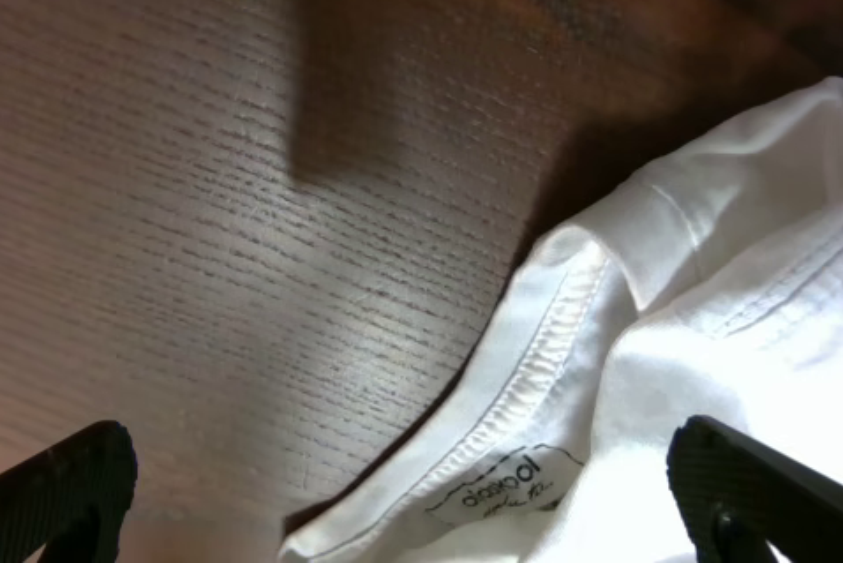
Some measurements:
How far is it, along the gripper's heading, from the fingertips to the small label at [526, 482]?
2.1 inches.

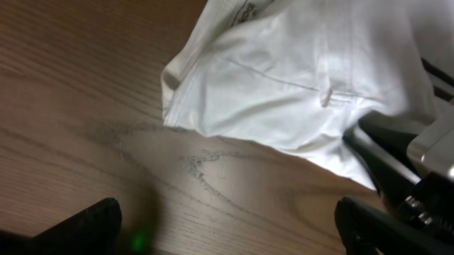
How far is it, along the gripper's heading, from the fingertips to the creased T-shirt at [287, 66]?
5.0 inches.

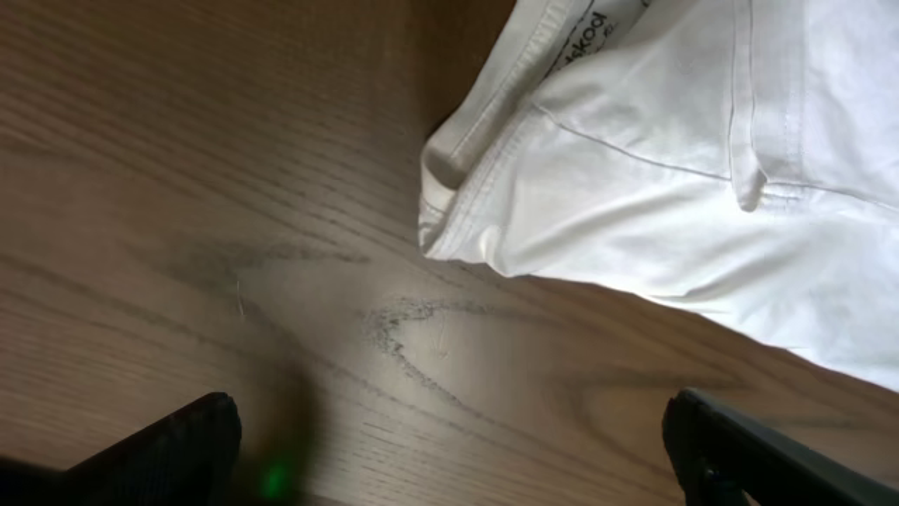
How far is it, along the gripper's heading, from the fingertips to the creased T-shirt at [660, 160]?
4.7 inches.

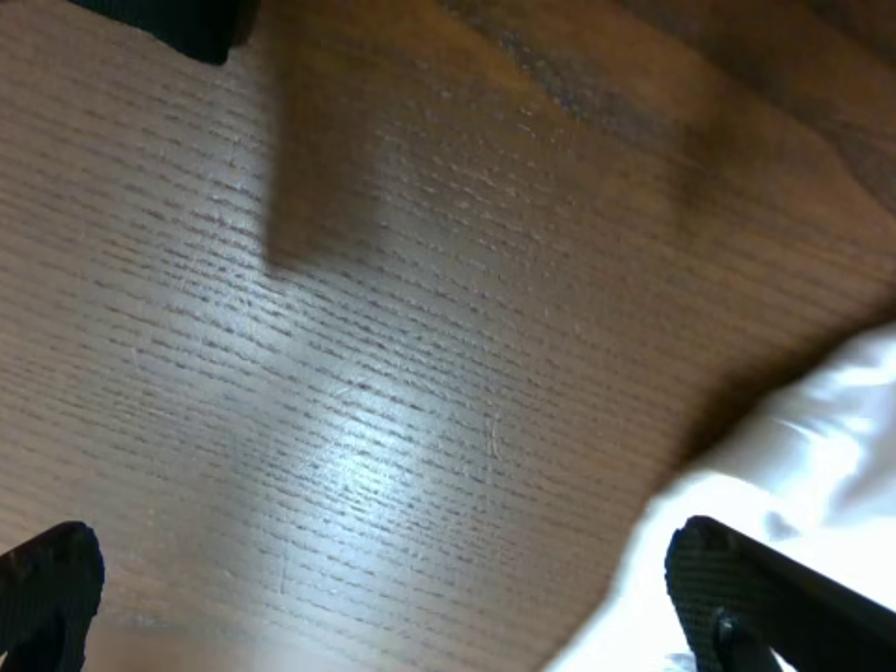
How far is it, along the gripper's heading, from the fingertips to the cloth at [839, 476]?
2.0 inches.

